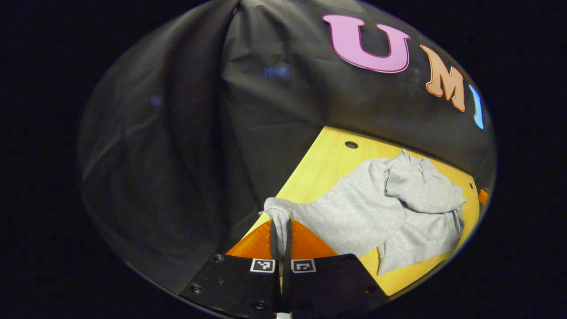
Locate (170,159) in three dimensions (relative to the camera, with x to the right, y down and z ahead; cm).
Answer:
(-31.1, -0.5, 30.0)

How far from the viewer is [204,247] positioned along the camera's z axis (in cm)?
45.3

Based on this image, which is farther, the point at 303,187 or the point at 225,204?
the point at 225,204

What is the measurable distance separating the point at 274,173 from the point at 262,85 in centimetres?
48.9

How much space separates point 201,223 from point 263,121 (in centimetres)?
55.2

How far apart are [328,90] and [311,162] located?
321 mm

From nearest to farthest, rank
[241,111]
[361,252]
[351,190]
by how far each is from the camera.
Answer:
[361,252]
[351,190]
[241,111]

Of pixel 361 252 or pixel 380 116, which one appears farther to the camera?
pixel 380 116

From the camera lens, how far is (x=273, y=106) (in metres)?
0.537

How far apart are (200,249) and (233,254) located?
0.611 m

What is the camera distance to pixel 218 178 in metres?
0.551

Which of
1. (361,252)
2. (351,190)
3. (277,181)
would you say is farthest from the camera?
(277,181)

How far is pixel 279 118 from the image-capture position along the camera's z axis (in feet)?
1.857

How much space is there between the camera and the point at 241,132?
601mm

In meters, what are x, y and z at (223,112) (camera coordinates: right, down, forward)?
(-0.245, -0.226, 0.514)

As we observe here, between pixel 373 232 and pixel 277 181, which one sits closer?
pixel 373 232

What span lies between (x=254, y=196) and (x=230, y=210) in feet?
0.654

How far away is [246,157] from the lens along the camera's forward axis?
2.256 ft

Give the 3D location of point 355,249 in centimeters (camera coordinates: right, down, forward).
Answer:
(11.7, 16.4, 16.8)

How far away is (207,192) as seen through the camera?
48.0cm

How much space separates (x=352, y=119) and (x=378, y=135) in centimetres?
14.3

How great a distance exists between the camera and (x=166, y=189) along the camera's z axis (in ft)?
0.961

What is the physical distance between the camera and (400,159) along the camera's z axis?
0.347m
